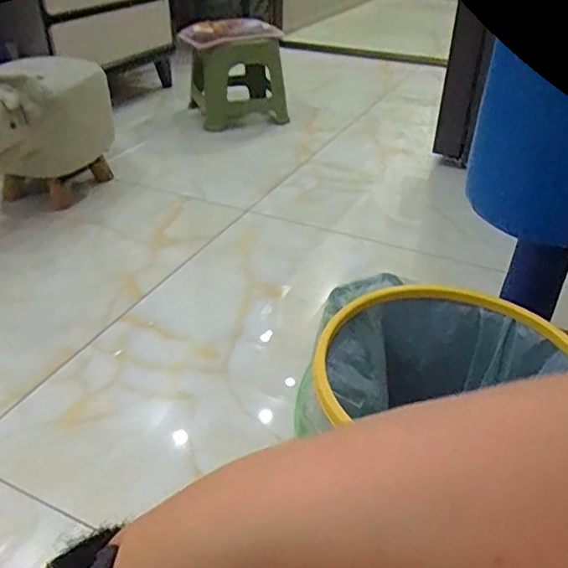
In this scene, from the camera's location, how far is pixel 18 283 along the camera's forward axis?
1.072m

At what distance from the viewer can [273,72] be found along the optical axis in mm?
1782

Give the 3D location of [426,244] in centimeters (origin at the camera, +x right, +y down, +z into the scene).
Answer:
(34.2, -9.6, 139.3)

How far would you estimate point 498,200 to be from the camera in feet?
2.460

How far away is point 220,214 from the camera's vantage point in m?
1.465

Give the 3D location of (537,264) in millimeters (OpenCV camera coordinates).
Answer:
(342, -27, 782)

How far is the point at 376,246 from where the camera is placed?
1242mm

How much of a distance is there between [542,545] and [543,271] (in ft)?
2.456

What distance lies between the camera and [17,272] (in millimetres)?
1101

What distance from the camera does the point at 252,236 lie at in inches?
51.79

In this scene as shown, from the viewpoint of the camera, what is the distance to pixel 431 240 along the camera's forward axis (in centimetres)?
137.9

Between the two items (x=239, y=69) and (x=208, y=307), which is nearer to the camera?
(x=208, y=307)

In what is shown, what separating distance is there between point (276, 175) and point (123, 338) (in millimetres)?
817

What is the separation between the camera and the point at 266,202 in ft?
4.917

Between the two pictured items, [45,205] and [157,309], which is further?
[45,205]

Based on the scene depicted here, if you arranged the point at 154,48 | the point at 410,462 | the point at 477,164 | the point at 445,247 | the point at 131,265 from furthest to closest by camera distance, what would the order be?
the point at 154,48, the point at 445,247, the point at 131,265, the point at 477,164, the point at 410,462

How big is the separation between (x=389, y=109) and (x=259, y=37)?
25.21 inches

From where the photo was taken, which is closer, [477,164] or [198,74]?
[477,164]

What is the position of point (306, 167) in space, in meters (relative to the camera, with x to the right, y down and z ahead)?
(0.061, -0.317, 1.580)

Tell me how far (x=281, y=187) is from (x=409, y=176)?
1.126 feet

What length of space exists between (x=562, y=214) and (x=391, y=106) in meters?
1.498

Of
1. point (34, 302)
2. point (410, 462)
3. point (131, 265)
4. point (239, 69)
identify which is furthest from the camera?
point (239, 69)

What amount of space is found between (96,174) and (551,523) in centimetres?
143.7
